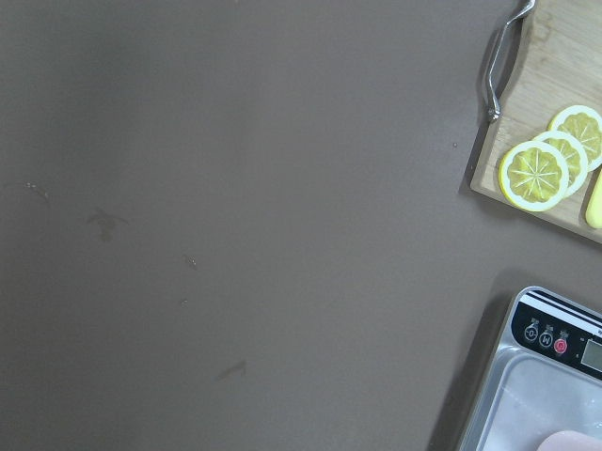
the camera and point <330, 321> more than 16 cm apart?
yes
What's the camera's distance to point <541, 403> (cm)?
~33.8 cm
How far from the camera would you say point <380, 255> is (cm)?
~35.9 cm
Depth estimate for point <499, 275>, please. Measure in cm.
~37.5 cm
distance camera point <443, 57>
Measure in cm.
~37.3 cm
Please tell me the depth of point <261, 200> as seen from the camera. Measure in cm.
~34.5 cm
